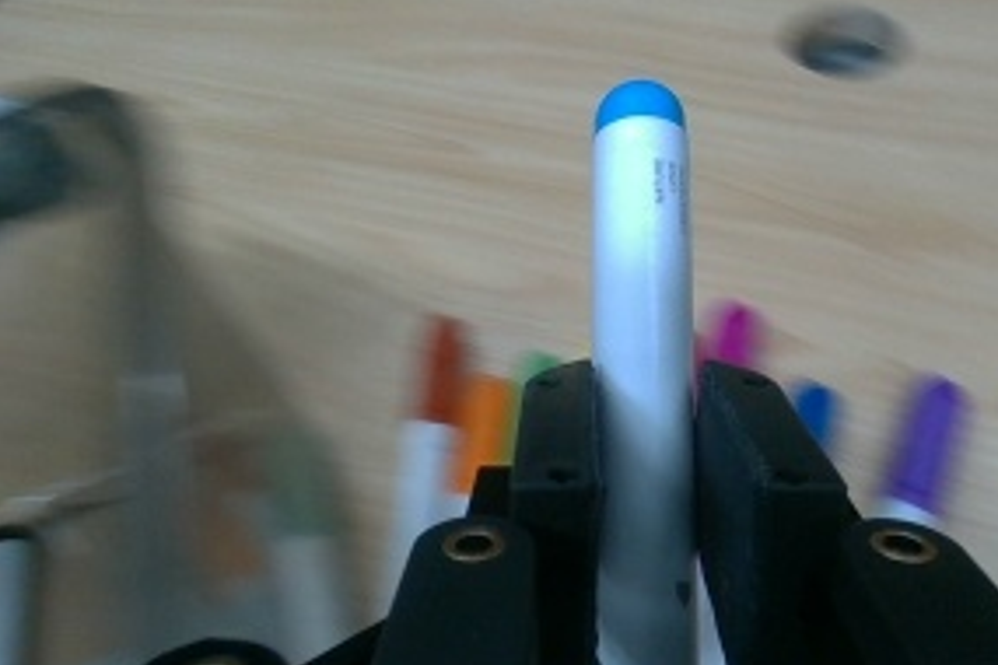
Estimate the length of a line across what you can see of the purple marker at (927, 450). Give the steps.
True size: about 1.6 cm
Endpoints: (898, 443), (952, 457)
Size in pixels = sqrt((952 - 898)^2 + (457 - 443)^2) = 56 px
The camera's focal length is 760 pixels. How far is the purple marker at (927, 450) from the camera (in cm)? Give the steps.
Distance = focal length * true size / size in pixels = 760 * 1.6 / 56 = 21.7 cm
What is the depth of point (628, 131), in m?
0.108
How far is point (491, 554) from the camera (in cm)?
6.9
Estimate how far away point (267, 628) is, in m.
0.245
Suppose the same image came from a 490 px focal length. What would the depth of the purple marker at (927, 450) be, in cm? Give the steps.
Distance = focal length * true size / size in pixels = 490 * 1.6 / 56 = 14.0 cm
